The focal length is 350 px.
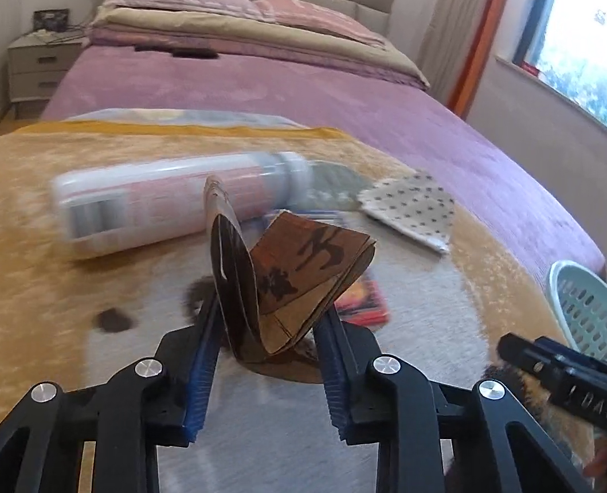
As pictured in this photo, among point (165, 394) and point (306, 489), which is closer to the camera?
point (165, 394)

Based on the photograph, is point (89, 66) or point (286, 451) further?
point (89, 66)

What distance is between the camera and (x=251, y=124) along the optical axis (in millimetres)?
350

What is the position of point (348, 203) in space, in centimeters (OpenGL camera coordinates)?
(3.7, 3.5, -29.1)

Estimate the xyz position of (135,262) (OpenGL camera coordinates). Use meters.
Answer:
(-0.098, -0.011, -0.191)

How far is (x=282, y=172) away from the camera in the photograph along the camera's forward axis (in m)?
0.232

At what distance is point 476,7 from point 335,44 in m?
1.268

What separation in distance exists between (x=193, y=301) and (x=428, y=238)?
0.620ft

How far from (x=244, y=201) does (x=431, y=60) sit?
8.751 ft

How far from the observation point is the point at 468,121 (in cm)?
218.2

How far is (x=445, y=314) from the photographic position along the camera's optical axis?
23.5cm

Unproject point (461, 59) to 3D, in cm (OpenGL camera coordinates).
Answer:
(112.0, 123.4, -199.7)

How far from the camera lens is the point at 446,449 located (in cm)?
16.0

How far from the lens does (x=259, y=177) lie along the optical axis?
0.717 ft

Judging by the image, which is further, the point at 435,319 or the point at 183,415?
the point at 435,319

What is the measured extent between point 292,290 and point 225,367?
8.1 centimetres

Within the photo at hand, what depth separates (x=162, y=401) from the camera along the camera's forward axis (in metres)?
0.067

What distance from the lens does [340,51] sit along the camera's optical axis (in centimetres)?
145.9

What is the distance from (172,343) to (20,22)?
2.378 meters

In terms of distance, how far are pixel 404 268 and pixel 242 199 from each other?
0.130 metres

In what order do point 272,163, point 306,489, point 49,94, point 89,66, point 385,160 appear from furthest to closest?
point 49,94, point 89,66, point 385,160, point 272,163, point 306,489

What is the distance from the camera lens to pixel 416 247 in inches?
10.90

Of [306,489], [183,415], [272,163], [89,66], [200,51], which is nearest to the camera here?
[183,415]
